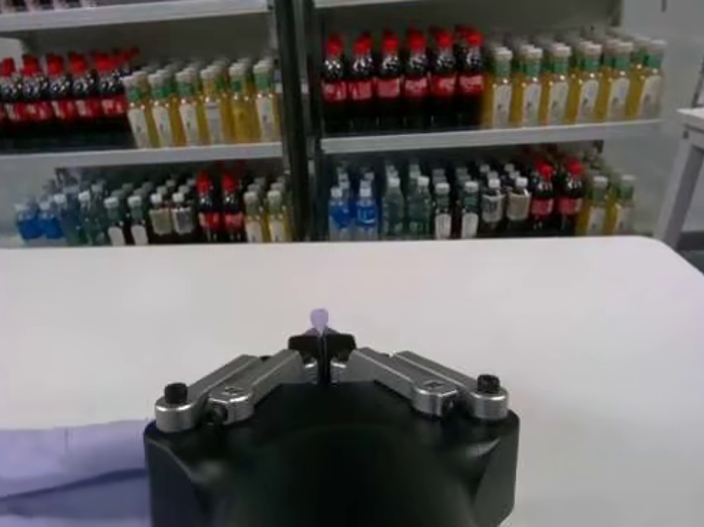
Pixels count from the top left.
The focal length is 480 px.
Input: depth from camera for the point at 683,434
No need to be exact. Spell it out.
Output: three hundred one millimetres
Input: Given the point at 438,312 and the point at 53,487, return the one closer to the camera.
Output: the point at 53,487
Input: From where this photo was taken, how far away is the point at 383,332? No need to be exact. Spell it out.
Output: four hundred four millimetres
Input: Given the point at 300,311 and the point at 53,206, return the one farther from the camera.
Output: the point at 53,206
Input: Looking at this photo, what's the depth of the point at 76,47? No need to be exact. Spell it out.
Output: one thousand four hundred eighty millimetres
